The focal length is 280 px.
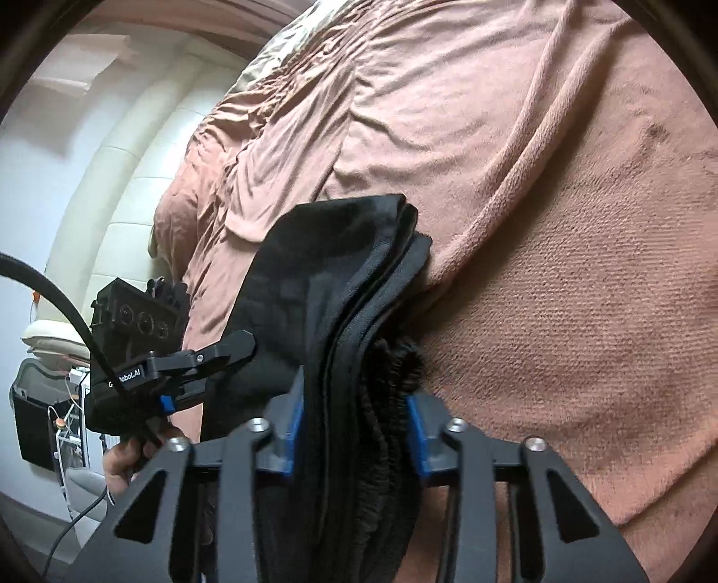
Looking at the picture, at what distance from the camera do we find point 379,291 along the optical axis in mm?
108

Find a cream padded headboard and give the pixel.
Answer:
(111, 188)

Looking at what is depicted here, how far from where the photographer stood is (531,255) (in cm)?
9.7

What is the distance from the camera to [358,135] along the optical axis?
22.2 cm

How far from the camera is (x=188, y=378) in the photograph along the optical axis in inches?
6.48

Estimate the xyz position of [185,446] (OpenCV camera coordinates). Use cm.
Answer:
(-5.1, 4.4, 6.5)

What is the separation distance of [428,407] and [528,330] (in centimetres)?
5.0

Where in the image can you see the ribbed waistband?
(400, 371)

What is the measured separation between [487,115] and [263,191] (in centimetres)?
32.5

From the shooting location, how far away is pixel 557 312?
0.09 meters

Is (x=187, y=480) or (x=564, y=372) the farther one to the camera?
(x=564, y=372)

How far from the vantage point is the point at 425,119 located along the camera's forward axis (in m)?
0.17

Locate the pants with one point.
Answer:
(323, 278)

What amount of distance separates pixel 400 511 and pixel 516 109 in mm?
216

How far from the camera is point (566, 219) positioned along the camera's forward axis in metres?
0.09

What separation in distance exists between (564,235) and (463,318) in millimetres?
58

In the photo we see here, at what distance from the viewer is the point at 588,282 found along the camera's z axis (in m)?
0.08

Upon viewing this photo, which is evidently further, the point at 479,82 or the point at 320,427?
the point at 479,82

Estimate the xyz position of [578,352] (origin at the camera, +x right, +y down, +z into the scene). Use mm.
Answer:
(82, 18, 76)

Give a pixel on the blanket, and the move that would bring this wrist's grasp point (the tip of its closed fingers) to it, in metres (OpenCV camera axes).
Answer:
(561, 224), offset (0.084, -0.069, -0.042)

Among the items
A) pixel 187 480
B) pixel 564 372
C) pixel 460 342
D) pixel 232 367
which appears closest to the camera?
pixel 187 480
